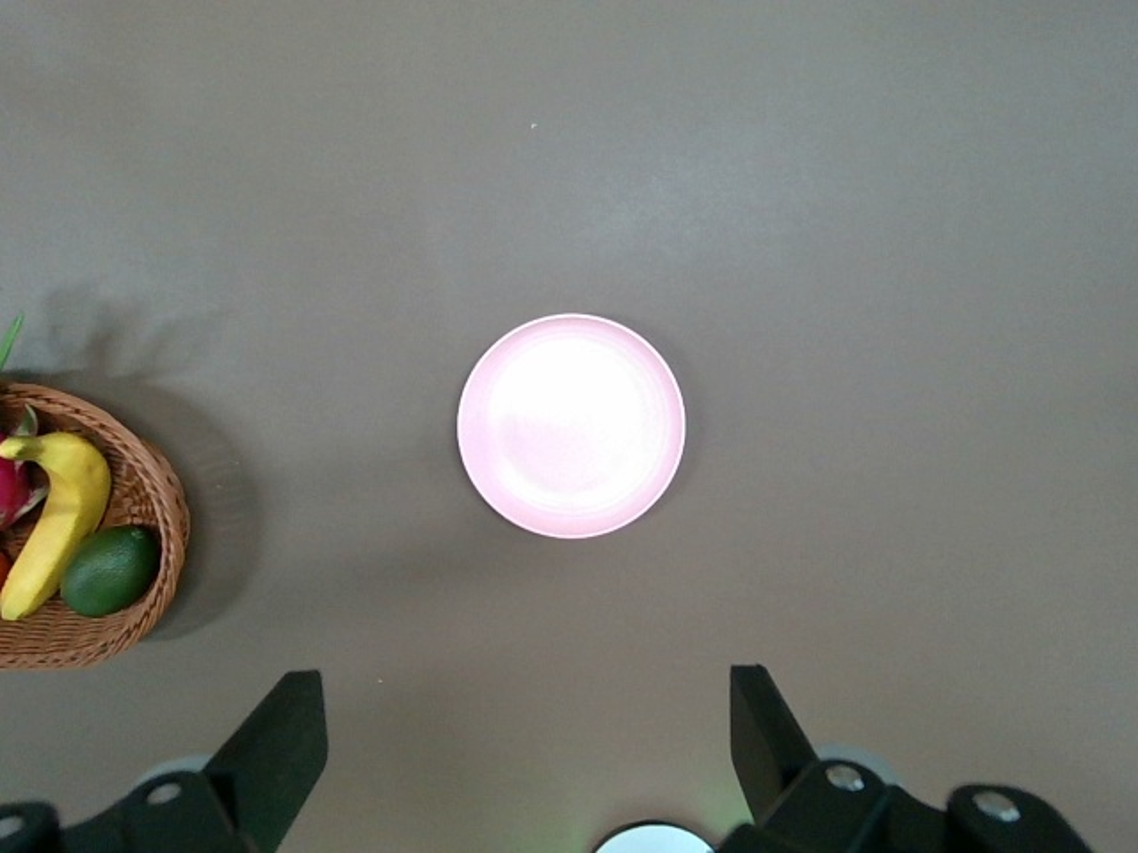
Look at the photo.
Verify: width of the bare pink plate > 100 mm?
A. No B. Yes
B. Yes
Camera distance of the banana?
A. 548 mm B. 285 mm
A. 548 mm
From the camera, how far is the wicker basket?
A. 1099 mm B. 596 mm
B. 596 mm
